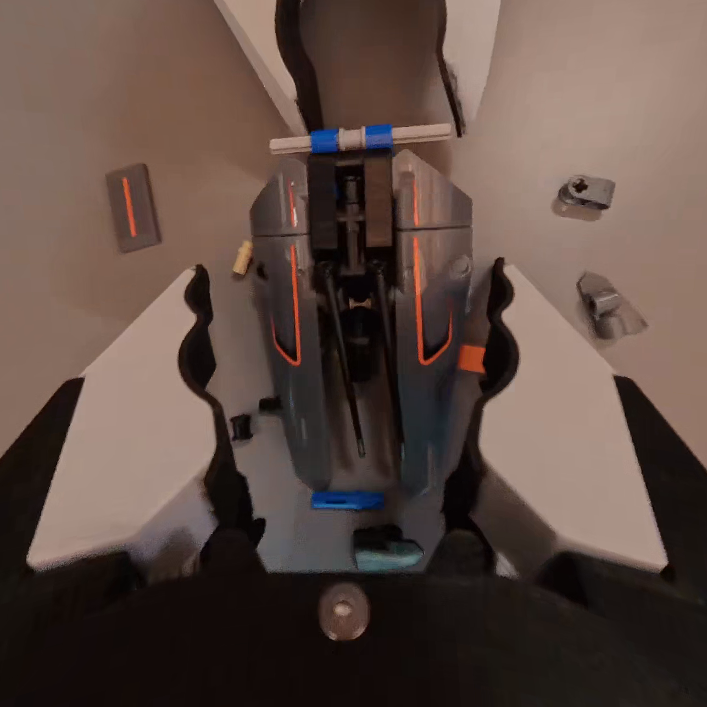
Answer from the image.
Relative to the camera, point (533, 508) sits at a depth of 2.6 inches.
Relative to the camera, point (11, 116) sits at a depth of 6.8 inches.
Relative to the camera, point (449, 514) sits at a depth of 6.1 inches.
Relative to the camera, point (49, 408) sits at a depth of 3.2 inches.
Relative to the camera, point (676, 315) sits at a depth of 5.6 inches.
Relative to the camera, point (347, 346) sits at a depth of 5.5 inches.
